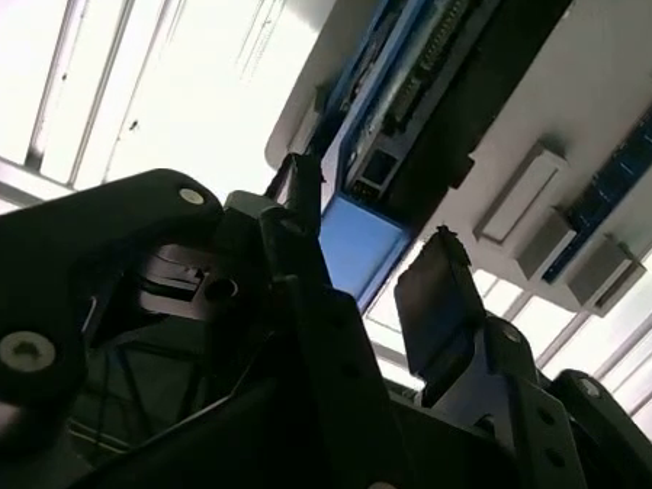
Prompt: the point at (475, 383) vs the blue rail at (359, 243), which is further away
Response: The blue rail at (359, 243).

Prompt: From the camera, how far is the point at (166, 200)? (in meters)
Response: 0.101 m.

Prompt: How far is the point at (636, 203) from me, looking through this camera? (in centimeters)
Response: 30.2 cm.

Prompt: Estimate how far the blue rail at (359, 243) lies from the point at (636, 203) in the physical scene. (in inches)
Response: 8.8 in.

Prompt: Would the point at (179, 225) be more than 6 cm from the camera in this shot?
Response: Yes.

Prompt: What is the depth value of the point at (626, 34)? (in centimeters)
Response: 26.1 cm.

